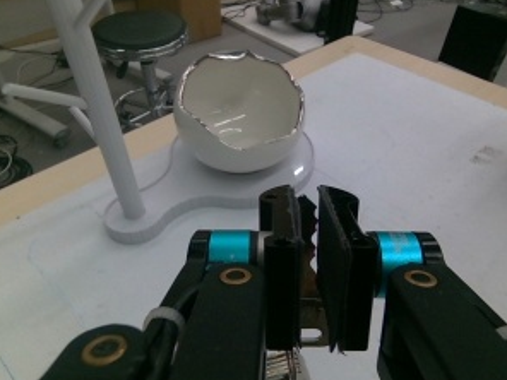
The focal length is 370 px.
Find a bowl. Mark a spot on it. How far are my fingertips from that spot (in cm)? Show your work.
Where the fingertips would meet: pixel (300, 225), depth ≈ 11.4 cm
Bowl: pixel (240, 115), depth ≈ 42.9 cm
Forward = object depth - fingertip depth = 42.9 - 11.4 = 31.5 cm
Right of the fingertips ≈ -4.2 cm
Down from the fingertips ≈ -10.5 cm
Total distance = √(forward² + right² + down²) = √(31.5² + (-4.2)² + (-10.5)²) = 33.5 cm
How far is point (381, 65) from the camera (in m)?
0.64
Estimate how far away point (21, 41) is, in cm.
208.1
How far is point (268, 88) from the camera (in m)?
0.41
